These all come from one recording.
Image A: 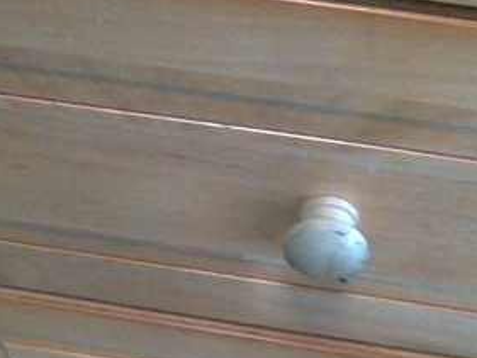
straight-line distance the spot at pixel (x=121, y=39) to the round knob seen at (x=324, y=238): 7.7 centimeters
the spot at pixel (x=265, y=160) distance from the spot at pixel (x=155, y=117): 3.4 centimeters
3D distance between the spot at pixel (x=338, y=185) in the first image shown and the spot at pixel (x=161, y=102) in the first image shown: 5.7 centimeters
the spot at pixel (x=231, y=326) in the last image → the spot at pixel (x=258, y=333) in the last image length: 1.1 centimeters
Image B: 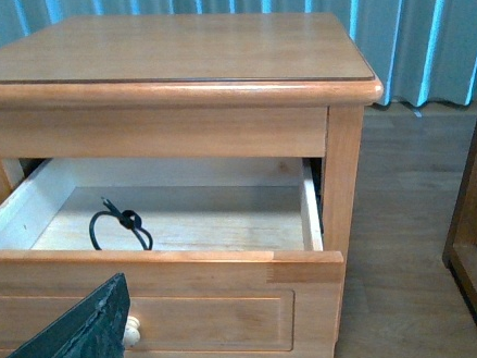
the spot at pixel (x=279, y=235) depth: 53.0 centimeters
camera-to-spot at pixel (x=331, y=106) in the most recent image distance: 44.0 centimeters
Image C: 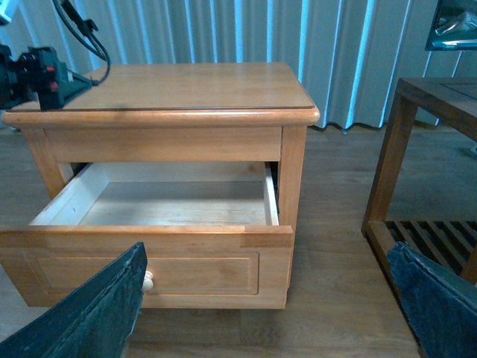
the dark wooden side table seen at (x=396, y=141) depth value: 72.1 centimeters
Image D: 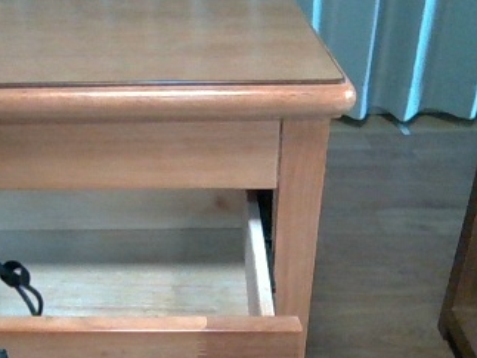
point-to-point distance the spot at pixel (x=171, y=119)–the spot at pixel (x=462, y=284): 58.8 centimeters
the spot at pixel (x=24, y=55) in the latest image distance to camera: 50.4 centimeters
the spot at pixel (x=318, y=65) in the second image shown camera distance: 46.9 centimeters
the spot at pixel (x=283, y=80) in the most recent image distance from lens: 44.7 centimeters
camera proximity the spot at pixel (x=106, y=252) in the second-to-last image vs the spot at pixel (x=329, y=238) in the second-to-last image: the spot at pixel (x=106, y=252) in the second-to-last image
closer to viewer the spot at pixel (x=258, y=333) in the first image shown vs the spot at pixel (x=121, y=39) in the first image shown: the spot at pixel (x=121, y=39) in the first image shown
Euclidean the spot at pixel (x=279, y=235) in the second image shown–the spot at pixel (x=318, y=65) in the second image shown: 20.5 centimeters
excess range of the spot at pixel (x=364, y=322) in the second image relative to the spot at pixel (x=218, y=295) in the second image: 40.0 centimeters
